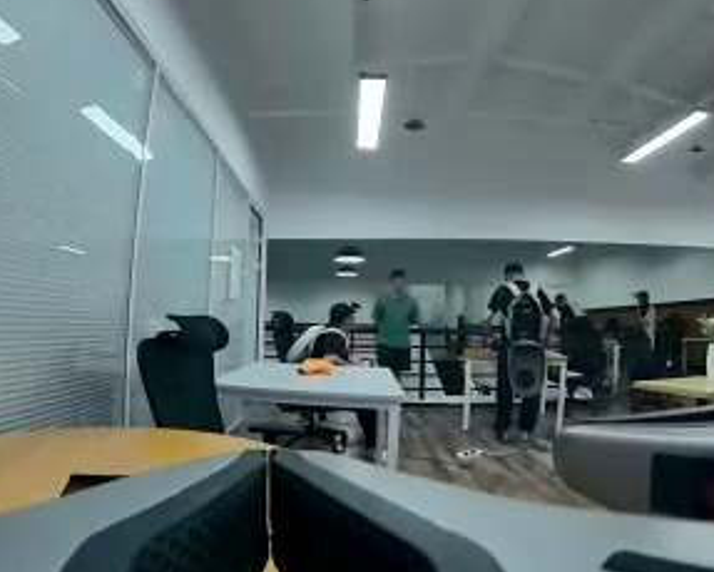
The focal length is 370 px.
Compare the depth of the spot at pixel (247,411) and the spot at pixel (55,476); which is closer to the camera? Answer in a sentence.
Of the two, the spot at pixel (247,411) and the spot at pixel (55,476), the one nearest the camera is the spot at pixel (55,476).
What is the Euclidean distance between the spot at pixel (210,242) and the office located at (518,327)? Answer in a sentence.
The straight-line distance between the spot at pixel (210,242) and the office located at (518,327) is 2.70 metres.
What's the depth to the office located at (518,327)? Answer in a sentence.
The picture puts the office located at (518,327) at a depth of 3.38 metres.
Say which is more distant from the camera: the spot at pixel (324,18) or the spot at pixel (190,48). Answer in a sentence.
Between the spot at pixel (324,18) and the spot at pixel (190,48), the object deeper in the scene is the spot at pixel (324,18).
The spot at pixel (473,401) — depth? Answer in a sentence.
Relative to the camera, the spot at pixel (473,401) sits at a depth of 4.47 metres.
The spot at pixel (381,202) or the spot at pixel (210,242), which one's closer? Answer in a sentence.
Of the spot at pixel (210,242) and the spot at pixel (381,202), the lower depth value goes to the spot at pixel (210,242).
